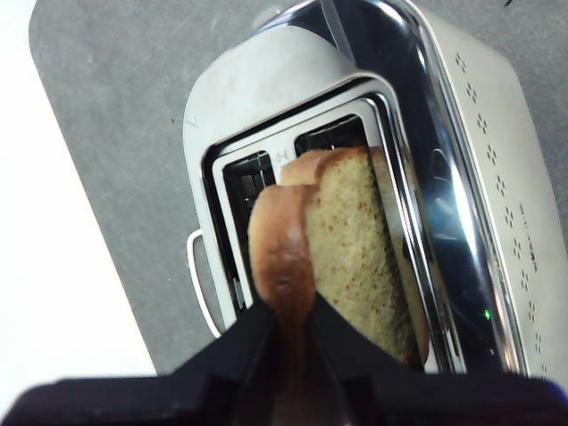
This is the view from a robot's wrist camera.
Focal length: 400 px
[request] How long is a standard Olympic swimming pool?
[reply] An Olympic swimming pool is 50 meters long.
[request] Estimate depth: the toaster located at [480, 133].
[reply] 162 millimetres.
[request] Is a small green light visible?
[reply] Yes, on the right
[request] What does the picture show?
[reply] A dark gripper holds bread over a shiny silver toaster on a gray surface.
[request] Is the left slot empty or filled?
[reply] Empty
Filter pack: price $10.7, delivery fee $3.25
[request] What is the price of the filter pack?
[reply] $10.7
